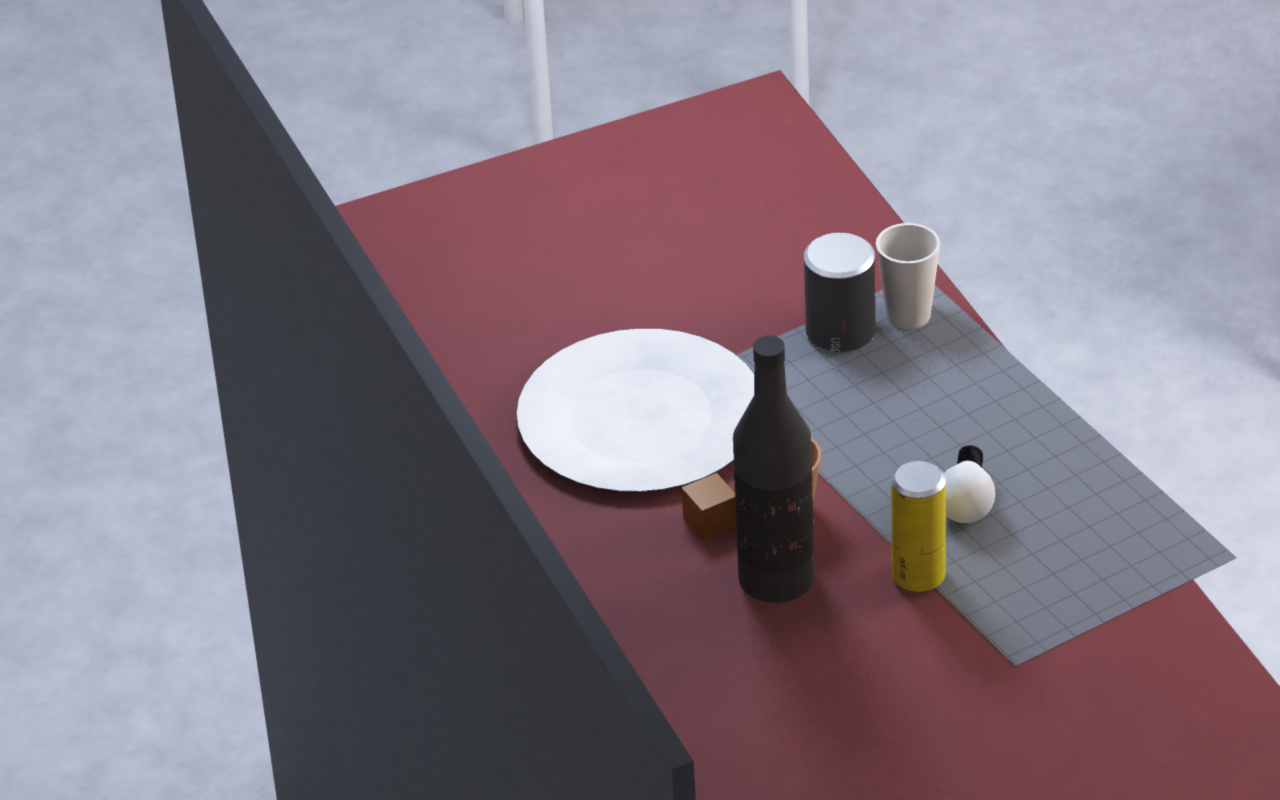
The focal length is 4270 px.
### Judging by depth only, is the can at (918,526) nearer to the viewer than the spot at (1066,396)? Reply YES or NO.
YES

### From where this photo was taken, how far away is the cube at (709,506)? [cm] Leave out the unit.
428

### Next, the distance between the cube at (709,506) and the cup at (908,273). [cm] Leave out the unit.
37

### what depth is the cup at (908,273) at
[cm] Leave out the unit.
447

